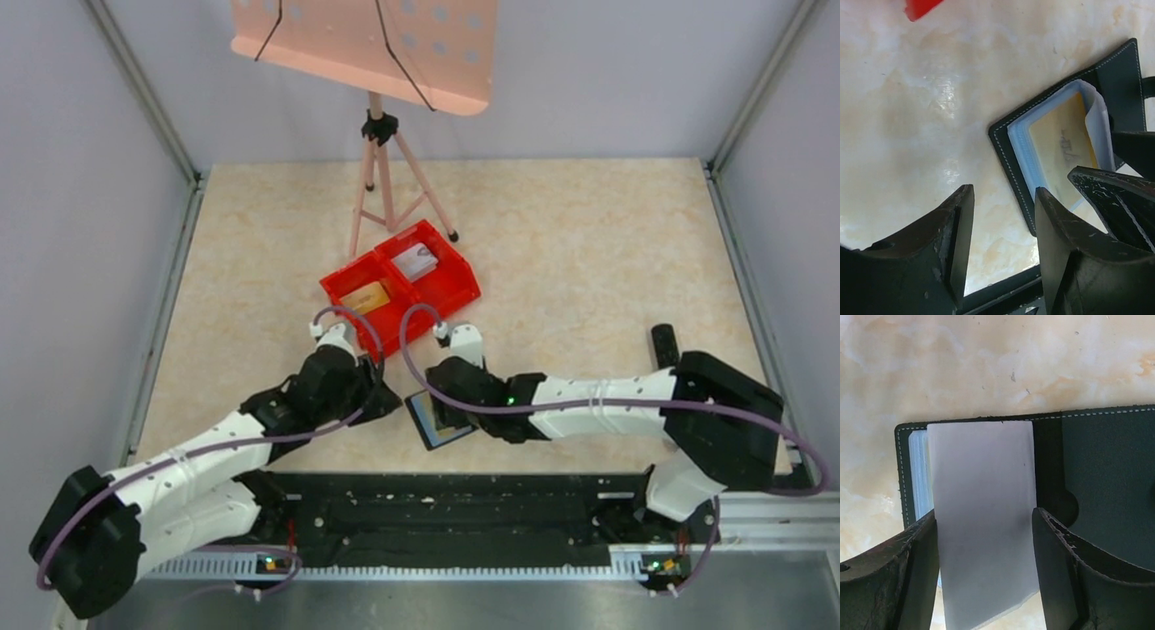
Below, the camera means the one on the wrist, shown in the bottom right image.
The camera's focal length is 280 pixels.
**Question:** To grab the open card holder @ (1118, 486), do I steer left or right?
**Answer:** right

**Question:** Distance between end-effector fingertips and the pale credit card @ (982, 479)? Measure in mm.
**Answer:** 24

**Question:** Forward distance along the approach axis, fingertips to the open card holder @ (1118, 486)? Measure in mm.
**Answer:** 10

